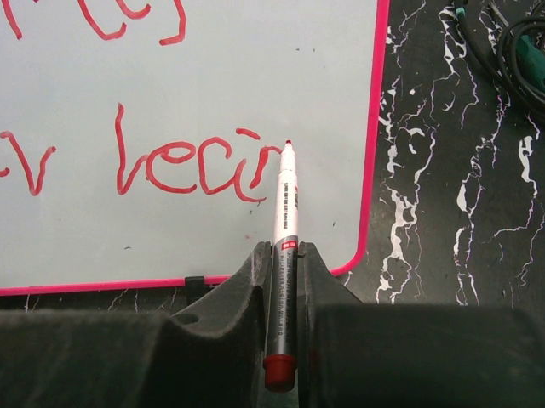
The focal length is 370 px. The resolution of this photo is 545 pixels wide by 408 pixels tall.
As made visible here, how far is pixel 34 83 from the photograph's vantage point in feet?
0.666

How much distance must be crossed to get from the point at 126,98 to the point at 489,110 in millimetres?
332

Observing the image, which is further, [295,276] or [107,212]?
[107,212]

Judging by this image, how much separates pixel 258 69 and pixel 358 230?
12.3cm

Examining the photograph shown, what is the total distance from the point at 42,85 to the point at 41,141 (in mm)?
32

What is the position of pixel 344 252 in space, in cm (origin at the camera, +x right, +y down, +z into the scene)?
(5.2, 3.5, 25.9)

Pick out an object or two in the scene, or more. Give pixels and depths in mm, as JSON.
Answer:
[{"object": "red marker", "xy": [283, 246], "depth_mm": 141}]

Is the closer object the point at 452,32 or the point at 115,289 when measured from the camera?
the point at 115,289

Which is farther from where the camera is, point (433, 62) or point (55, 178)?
point (433, 62)

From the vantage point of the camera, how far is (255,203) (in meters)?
0.239

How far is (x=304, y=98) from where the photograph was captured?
206 millimetres

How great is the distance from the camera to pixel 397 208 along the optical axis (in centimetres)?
31.5

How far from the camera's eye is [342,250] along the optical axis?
0.258 m

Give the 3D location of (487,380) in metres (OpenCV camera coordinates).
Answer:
(0.018, 0.015, 0.029)

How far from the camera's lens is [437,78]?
0.369m

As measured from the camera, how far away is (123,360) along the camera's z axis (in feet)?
0.106

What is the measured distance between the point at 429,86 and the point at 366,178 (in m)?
0.199

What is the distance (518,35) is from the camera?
0.357 meters
